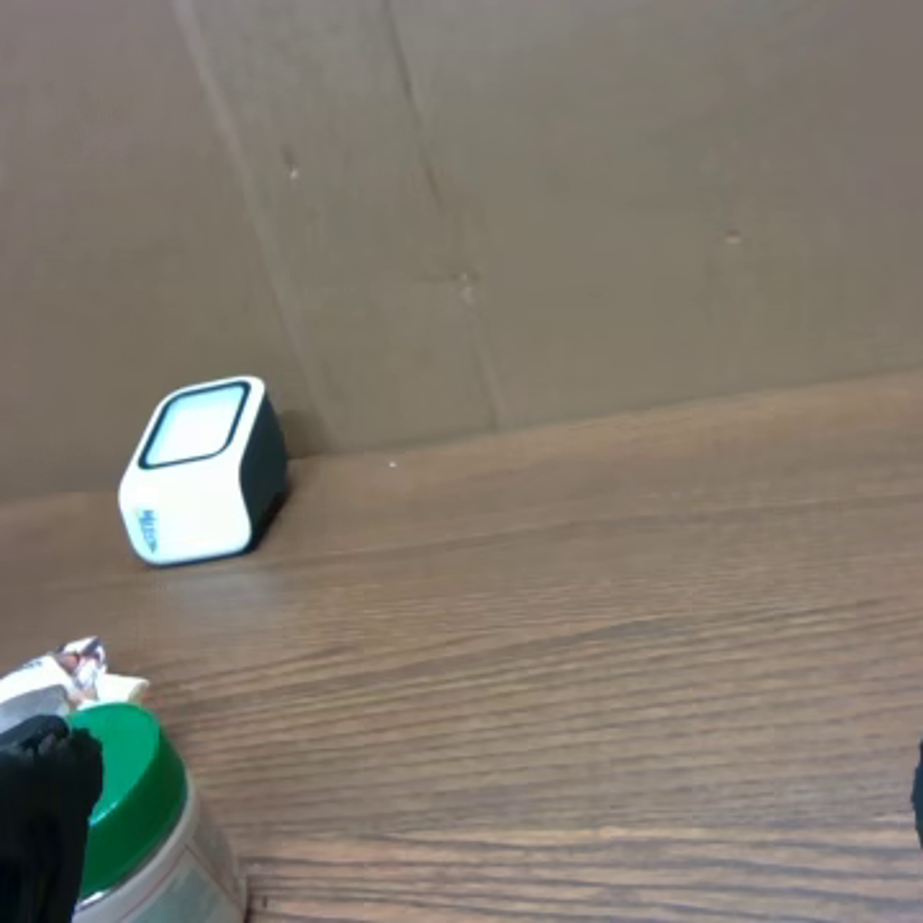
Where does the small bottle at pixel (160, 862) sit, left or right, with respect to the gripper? left
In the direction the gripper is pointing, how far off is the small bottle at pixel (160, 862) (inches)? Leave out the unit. 4.2
